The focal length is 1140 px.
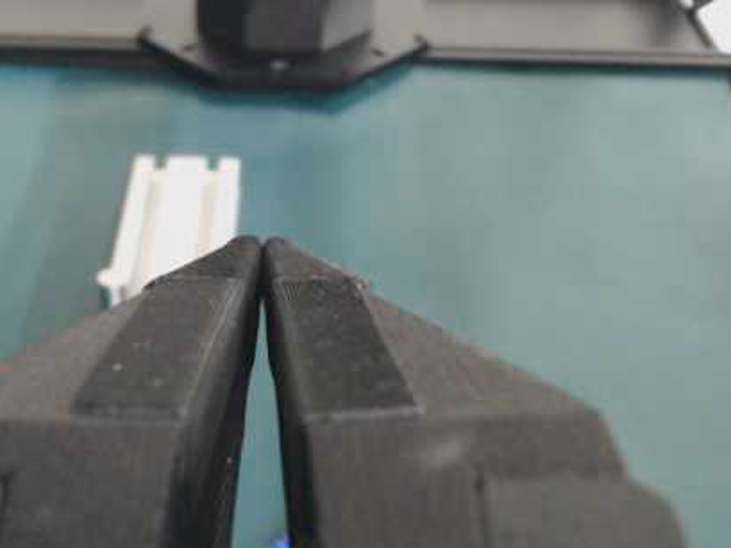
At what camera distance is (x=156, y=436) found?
9.4cm

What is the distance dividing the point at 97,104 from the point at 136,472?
2.433ft

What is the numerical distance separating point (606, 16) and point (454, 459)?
91.2cm

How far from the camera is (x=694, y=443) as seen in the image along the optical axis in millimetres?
525

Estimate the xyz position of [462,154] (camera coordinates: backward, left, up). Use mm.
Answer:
(-758, -64, 80)

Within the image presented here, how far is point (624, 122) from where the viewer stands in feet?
2.661

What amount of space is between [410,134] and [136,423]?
0.695m

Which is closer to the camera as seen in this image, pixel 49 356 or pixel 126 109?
pixel 49 356

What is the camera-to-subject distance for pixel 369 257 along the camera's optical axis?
644mm

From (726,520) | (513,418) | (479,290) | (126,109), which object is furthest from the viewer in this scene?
(126,109)

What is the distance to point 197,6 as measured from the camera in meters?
0.828

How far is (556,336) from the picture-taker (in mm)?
589

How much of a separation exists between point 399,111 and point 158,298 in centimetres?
69.3

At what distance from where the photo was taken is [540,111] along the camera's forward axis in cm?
82.0

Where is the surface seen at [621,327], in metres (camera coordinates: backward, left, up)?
(-0.599, -0.132, -0.027)

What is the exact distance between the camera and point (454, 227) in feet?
2.218

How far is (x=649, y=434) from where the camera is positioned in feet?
1.738

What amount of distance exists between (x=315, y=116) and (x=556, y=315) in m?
0.271

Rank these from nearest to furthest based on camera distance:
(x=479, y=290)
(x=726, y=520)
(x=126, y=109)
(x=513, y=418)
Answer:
(x=513, y=418) → (x=726, y=520) → (x=479, y=290) → (x=126, y=109)

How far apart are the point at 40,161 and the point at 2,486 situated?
2.182ft

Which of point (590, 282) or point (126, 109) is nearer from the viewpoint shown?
point (590, 282)

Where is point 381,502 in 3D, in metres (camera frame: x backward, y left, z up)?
(-0.090, -0.001, -0.018)

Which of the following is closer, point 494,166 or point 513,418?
point 513,418
